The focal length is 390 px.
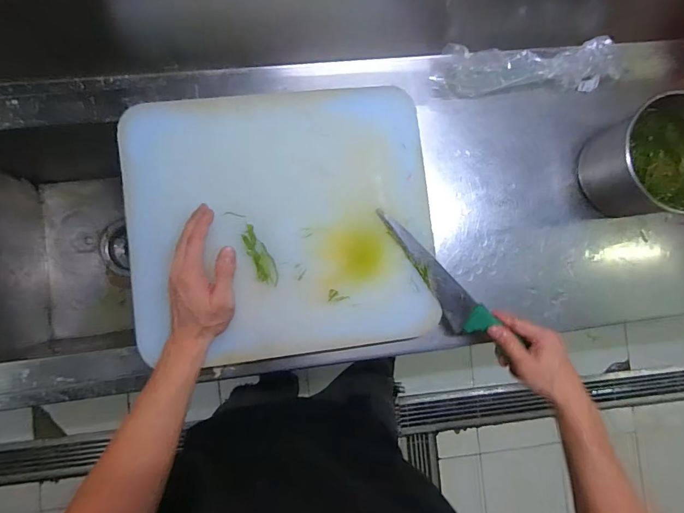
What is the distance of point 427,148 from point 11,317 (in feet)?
2.398

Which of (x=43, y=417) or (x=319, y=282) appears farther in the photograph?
(x=43, y=417)

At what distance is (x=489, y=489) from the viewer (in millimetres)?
1336

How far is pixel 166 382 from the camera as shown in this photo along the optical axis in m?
0.413

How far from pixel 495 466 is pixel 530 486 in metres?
0.113

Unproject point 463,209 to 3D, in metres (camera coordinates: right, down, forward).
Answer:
(0.176, -0.068, 0.572)

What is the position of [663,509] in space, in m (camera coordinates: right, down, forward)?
(1.177, 0.926, 1.440)

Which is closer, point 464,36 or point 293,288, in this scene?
point 293,288

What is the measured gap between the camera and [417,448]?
1394 mm

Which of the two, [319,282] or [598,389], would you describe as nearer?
[319,282]

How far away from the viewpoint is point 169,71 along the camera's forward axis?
0.542 metres

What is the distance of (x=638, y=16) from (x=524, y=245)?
54.6 centimetres

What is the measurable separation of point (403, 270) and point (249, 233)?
20.7cm

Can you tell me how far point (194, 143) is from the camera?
20.19 inches

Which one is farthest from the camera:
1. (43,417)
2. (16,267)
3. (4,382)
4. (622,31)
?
(43,417)

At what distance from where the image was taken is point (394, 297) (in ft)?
1.741

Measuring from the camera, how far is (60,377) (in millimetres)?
518

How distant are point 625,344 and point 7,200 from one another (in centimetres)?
180.4

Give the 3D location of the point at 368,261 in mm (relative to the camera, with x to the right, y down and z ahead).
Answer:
(36, 6, 524)

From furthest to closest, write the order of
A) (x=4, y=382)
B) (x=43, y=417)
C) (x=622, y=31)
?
1. (x=43, y=417)
2. (x=622, y=31)
3. (x=4, y=382)

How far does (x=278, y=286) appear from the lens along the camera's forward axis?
1.687 ft

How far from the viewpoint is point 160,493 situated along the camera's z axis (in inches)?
15.37

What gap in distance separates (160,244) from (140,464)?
0.248m
